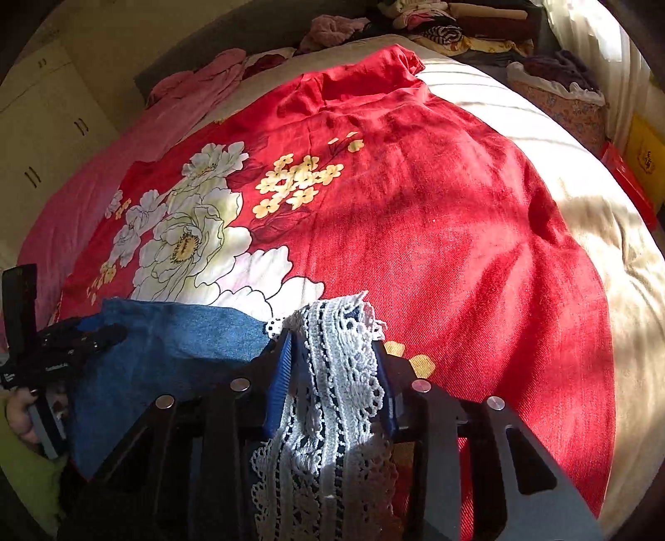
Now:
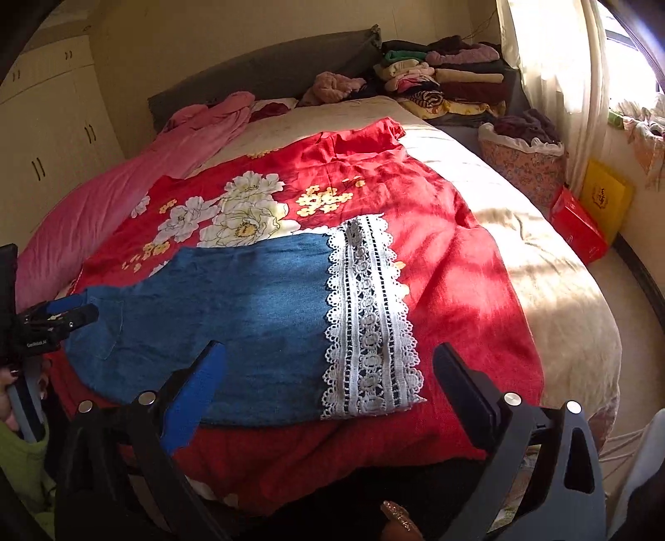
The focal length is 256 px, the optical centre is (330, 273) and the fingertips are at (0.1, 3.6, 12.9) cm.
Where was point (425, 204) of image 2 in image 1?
[478, 193]
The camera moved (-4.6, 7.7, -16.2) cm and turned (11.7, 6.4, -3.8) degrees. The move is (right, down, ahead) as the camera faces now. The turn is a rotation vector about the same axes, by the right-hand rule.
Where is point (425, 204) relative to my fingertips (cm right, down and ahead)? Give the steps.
Same point in image 1: (478, 193)
Lens distortion: significant, but it mostly cancels in the depth
With the camera's turn undone = (478, 193) rotated by (-11.7, -6.4, 3.8) degrees = (440, 258)
Disparity in y = 258 - 204 = 54 px
Pixels from centre = 258 - 273 = -15 px
Depth = (focal length * move down - pixels from centre * move ahead) / disparity = (256 * 7.7 - (-15) * (-16.2)) / 54 = (1971.2 - 243) / 54 = 1728.2 / 54 = 32.0 cm
Right of the camera ~ 12.8 cm
Down from the camera ~ -9.3 cm
From the fingertips = (right, down, depth) - fingertips = (12.8, -9.3, 32.0) - (0.1, 3.6, 12.9) = (12.7, -12.9, 19.1) cm
Would the fingertips close on that exact spot? no
